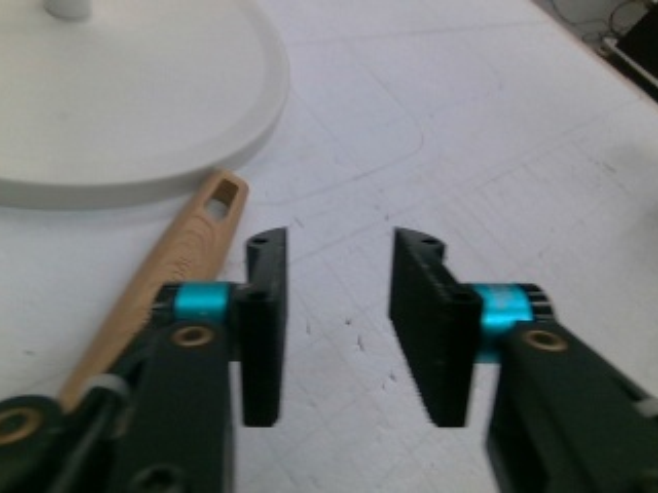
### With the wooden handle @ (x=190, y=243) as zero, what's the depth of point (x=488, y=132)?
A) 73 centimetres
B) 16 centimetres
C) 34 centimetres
B)

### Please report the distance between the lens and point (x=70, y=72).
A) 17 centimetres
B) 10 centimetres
A)

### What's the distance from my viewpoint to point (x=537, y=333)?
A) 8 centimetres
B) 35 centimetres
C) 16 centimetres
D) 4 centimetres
A)

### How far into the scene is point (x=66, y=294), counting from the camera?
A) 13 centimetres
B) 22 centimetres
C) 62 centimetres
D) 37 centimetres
A)

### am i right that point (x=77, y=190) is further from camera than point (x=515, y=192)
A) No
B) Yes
A)

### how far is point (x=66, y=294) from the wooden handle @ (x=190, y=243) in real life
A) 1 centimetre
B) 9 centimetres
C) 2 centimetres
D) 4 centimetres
D)

